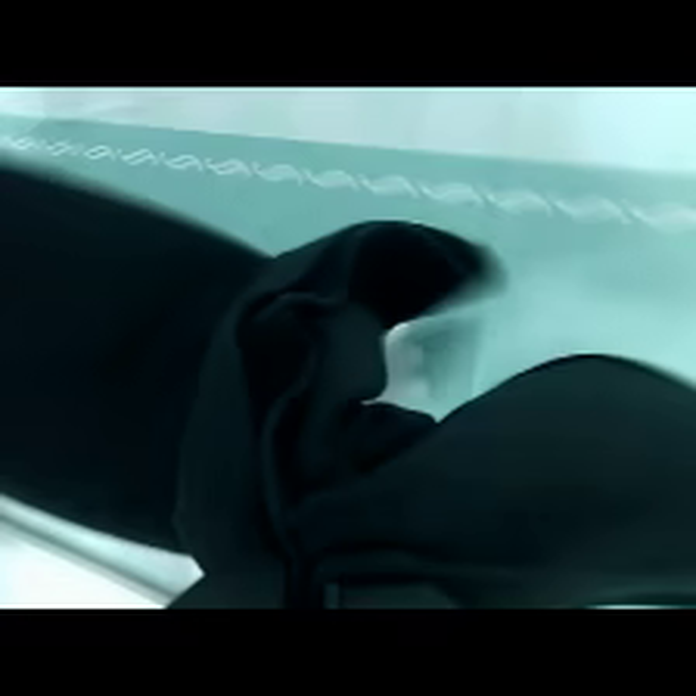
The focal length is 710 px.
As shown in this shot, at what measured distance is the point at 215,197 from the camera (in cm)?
43.6

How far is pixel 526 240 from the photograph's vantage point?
14.08 inches

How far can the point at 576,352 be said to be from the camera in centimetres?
35.4

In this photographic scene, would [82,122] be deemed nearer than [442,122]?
No

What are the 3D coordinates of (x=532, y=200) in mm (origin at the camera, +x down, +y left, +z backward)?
(-93, -114, -352)

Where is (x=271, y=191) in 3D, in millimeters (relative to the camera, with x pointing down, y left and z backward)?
(-115, 18, -418)

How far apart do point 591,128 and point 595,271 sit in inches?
2.60

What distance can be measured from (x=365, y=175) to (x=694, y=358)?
7.44 inches

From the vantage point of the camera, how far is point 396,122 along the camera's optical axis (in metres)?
0.376

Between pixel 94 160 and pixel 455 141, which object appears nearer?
pixel 455 141

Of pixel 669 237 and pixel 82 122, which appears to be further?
pixel 82 122

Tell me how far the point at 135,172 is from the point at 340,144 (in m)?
0.145

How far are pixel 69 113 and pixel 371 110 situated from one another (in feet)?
0.712

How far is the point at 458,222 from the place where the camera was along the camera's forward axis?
1.220ft

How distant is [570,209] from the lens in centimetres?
34.5

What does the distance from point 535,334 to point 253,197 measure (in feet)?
0.595

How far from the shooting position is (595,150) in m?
0.335

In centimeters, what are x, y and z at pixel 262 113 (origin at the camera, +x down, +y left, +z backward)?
(-15.8, 2.3, -41.2)

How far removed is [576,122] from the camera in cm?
33.6

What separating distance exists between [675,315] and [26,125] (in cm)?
42.5

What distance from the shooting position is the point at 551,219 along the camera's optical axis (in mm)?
350
